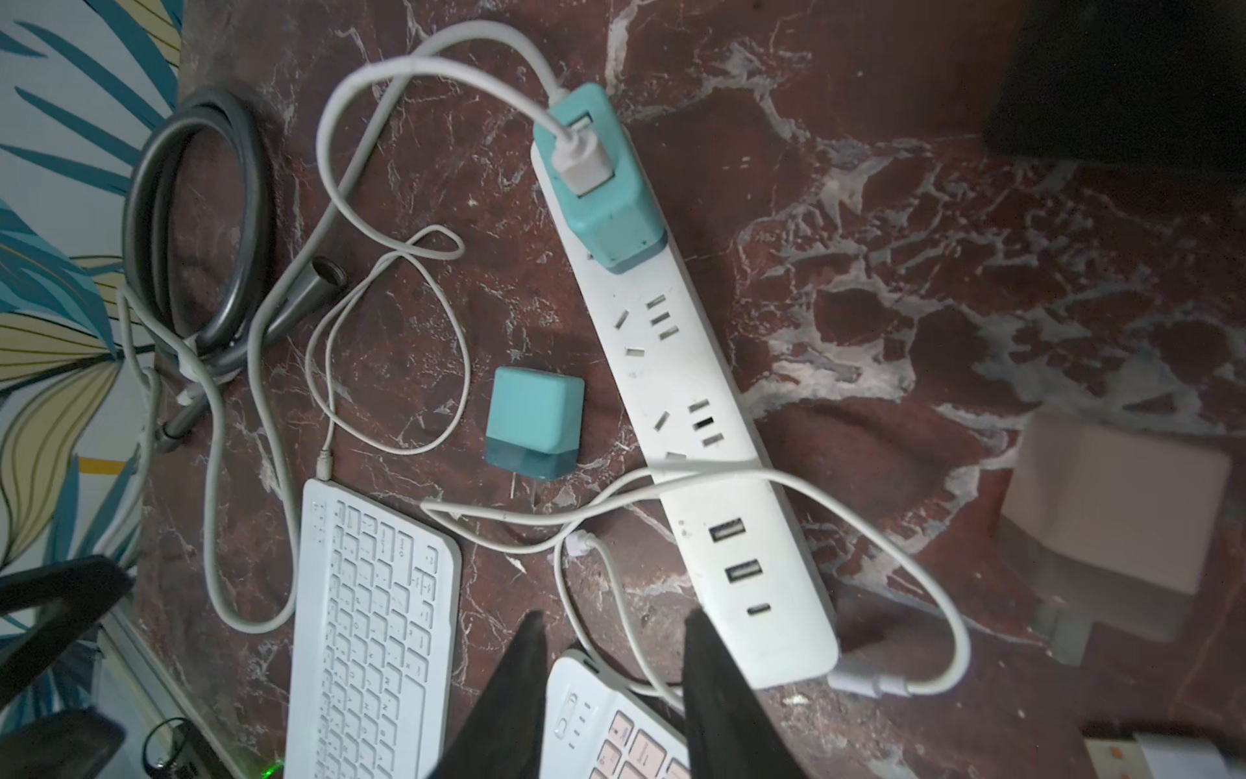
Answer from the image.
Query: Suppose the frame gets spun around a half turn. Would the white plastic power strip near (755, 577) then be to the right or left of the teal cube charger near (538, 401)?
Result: Left.
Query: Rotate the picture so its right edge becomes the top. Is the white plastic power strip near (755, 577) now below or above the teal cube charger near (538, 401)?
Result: Above.
